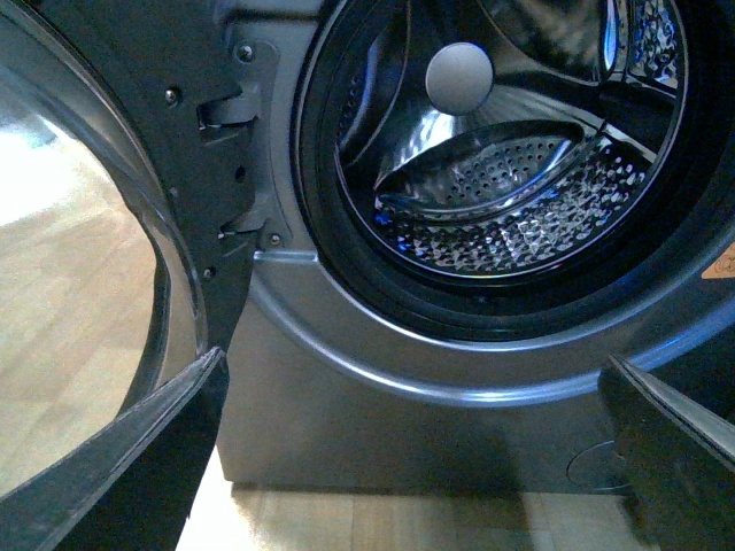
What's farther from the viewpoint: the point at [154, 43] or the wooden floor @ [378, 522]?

the wooden floor @ [378, 522]

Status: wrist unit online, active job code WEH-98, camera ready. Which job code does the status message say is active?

The active job code is WEH-98.

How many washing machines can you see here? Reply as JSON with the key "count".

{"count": 1}

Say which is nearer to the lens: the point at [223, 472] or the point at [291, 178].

the point at [291, 178]

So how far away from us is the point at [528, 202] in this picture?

754 millimetres

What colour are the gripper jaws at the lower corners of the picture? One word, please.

Black

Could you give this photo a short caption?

Front-loading machine with its door open

